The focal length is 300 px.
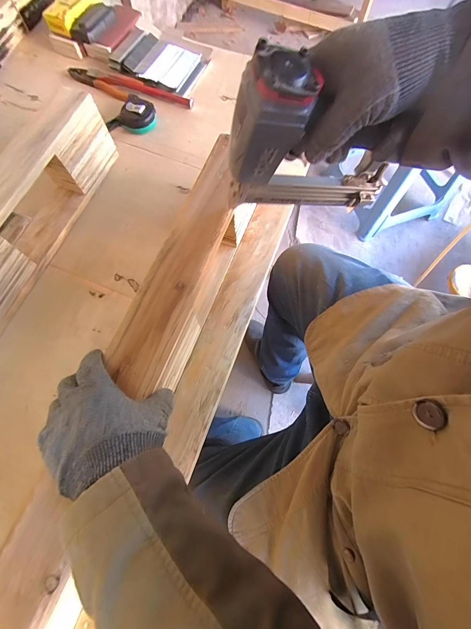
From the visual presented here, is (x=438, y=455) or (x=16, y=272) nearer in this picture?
(x=438, y=455)

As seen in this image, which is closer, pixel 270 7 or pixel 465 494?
pixel 465 494

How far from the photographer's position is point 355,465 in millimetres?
271

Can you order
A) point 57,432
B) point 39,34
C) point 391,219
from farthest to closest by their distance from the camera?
1. point 391,219
2. point 39,34
3. point 57,432

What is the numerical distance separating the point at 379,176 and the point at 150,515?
1.473 feet

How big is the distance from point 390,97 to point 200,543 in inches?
14.90

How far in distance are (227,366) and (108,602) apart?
0.28 metres

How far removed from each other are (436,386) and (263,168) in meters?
0.24

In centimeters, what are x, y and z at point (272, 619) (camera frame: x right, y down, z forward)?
(2.6, 21.0, 20.5)

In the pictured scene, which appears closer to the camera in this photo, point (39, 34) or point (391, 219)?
point (39, 34)

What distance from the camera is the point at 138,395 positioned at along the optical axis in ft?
1.03

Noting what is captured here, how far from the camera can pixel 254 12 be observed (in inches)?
55.14

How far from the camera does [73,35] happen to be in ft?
2.02

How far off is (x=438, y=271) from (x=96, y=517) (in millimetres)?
1316

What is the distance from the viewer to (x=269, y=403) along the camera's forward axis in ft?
3.29

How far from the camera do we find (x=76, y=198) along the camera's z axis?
529 mm

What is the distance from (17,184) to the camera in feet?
1.36

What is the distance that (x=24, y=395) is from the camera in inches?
17.00

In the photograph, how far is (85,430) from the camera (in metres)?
0.25

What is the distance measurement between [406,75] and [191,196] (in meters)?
0.26

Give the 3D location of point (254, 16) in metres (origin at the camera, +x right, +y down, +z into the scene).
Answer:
(0.092, -1.408, 1.401)

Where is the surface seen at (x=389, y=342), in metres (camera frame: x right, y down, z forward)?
(0.209, 0.038, 0.403)

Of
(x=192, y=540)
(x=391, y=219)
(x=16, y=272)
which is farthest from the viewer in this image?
(x=391, y=219)
